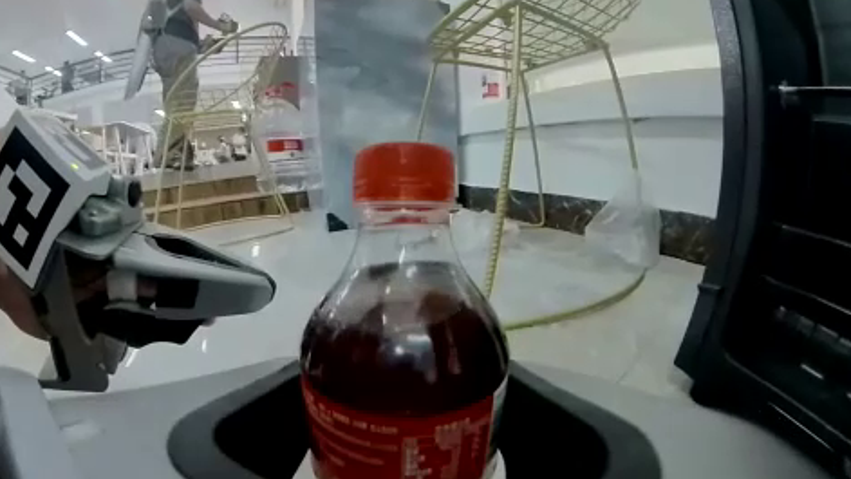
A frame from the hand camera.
What's the straight distance from the red cap seen at (403, 170) over to the soda bottle seen at (403, 347)? [inches]
About 1.9 inches

how wide would u say the red cap seen at (403, 170) is
[inches]
About 0.7 inches

Give me a length estimate for the red cap seen at (403, 170). [inches]
About 1.2 inches

